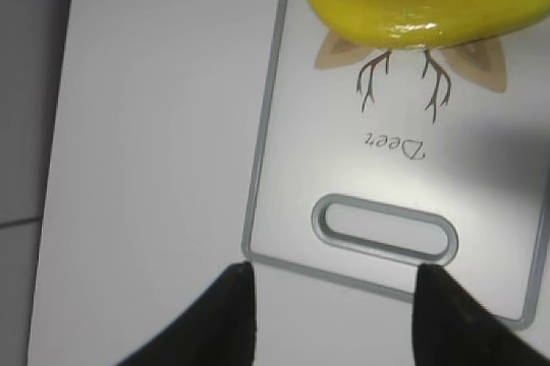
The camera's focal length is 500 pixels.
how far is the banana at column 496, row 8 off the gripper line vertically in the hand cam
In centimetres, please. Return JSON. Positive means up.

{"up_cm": 5.6}

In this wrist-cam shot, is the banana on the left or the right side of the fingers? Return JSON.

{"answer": "right"}

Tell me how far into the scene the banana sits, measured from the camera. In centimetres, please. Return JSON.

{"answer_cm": 31.7}

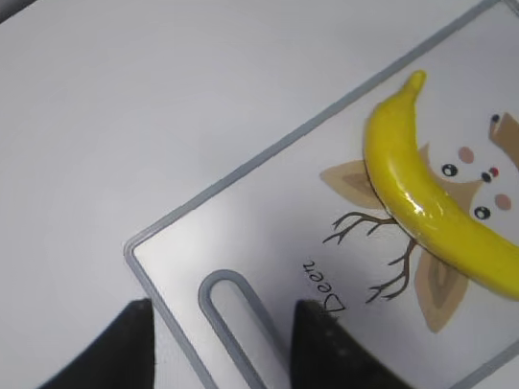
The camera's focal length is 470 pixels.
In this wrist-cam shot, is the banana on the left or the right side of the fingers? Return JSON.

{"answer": "right"}

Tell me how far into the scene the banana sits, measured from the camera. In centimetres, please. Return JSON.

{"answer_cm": 32.0}

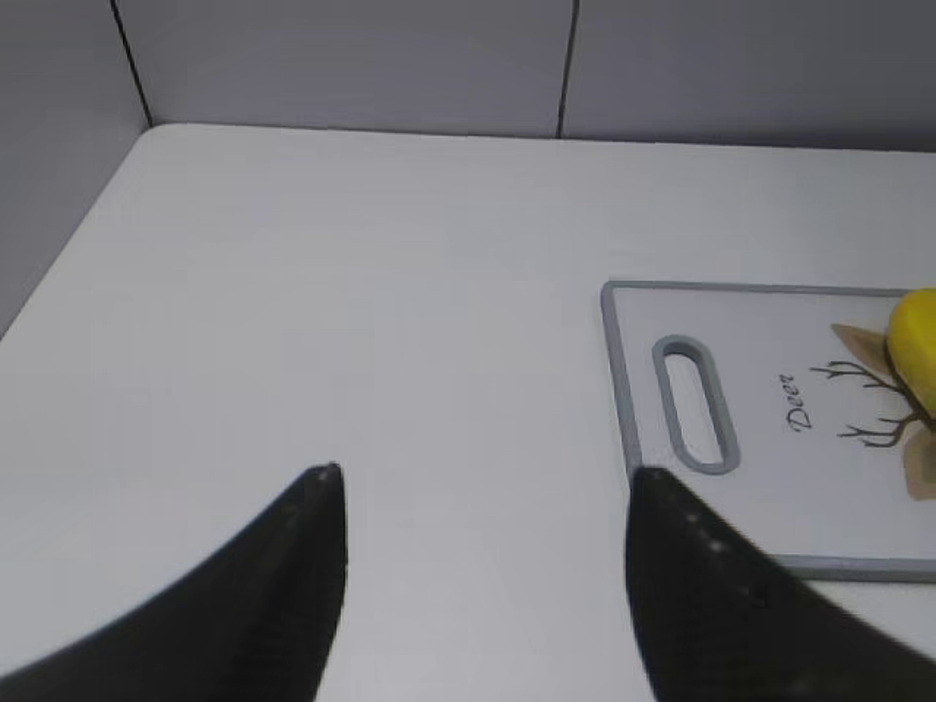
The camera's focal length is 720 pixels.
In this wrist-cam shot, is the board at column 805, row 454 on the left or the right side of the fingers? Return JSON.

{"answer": "right"}

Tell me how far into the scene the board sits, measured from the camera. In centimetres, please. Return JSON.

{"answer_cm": 43.5}

